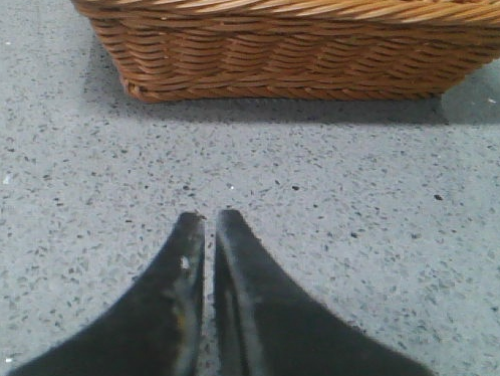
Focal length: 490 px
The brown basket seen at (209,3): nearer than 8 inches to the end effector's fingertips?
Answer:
yes
